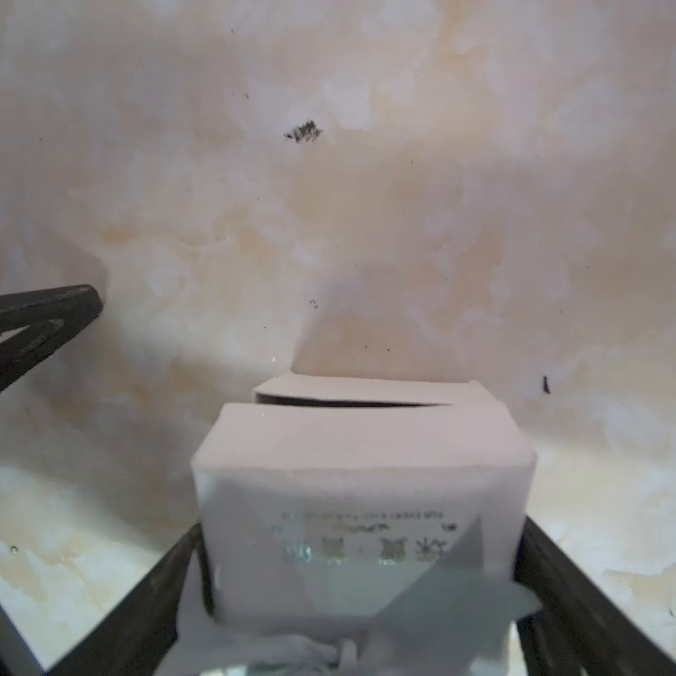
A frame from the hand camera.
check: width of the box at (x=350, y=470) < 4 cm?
Nope

